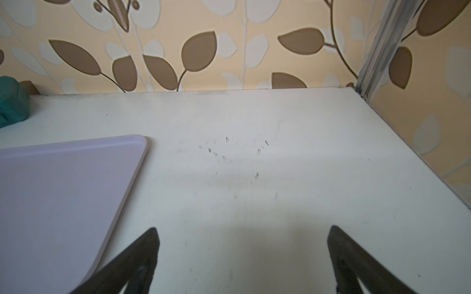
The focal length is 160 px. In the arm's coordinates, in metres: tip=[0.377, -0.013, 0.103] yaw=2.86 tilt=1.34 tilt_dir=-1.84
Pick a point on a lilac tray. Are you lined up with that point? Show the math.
Lilac tray: pixel (66, 184)
Going straight down, the gripper lands at: (245, 282)
Gap right in the image ≈ -0.259 m
Gap up in the image ≈ 0.108 m
Image right, in the arm's axes = (cos(yaw), sin(yaw)) = (cos(2.86), sin(2.86)) = (-0.961, 0.278)
Image up, in the arm's axes = (-sin(yaw), cos(yaw)) = (-0.278, -0.961)
Move = gap right × image right + gap up × image up = -0.259 × (-0.961, 0.278) + 0.108 × (-0.278, -0.961) = (0.219, -0.176) m
New position = tip + move = (0.377, -0.013) + (0.219, -0.176) = (0.596, -0.189) m
Length of the move = √(0.219² + (-0.176)²) = 0.281 m
Lined up (within 0.02 m)? 0.281 ≥ 0.02, so no
